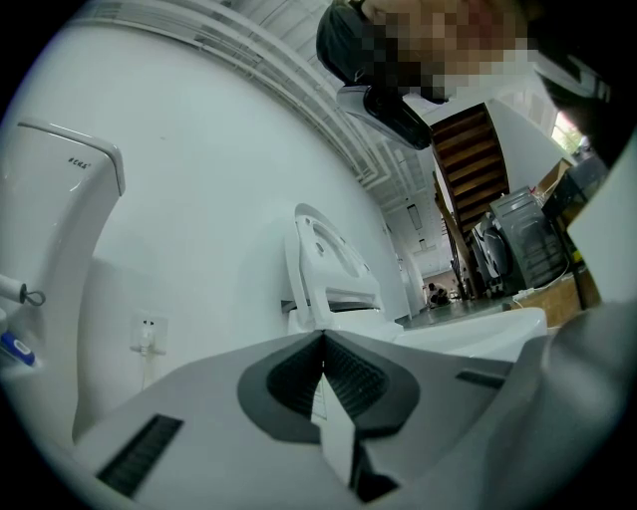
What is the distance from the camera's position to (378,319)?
45.4 centimetres

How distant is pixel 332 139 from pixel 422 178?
73.81 inches

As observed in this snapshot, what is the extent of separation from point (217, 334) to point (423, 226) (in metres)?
4.843

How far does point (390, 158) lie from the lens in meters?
2.007

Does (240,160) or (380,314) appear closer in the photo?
(380,314)

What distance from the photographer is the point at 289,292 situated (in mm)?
545

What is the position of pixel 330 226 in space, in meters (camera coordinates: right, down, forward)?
(0.062, -0.148, 0.772)

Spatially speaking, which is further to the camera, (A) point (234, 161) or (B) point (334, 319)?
(A) point (234, 161)

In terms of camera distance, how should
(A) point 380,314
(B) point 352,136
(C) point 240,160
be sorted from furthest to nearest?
(B) point 352,136 > (C) point 240,160 > (A) point 380,314

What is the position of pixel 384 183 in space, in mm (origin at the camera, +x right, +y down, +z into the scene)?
(1213, -1323, 2509)

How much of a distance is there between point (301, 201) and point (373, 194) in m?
2.442

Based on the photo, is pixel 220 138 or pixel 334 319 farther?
pixel 220 138

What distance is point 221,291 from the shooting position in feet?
1.201

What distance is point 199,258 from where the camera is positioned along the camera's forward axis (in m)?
0.348

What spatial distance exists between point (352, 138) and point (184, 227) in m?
2.128

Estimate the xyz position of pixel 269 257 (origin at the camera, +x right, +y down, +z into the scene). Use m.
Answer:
(-0.179, 0.009, 0.536)

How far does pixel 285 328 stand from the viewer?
471mm

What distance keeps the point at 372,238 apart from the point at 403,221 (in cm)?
250.7

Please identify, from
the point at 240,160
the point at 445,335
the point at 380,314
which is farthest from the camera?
the point at 240,160

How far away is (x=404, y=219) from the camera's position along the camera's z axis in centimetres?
347.4

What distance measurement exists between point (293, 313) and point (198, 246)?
1.067 ft

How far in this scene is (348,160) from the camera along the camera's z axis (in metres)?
2.055

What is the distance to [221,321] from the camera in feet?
1.103
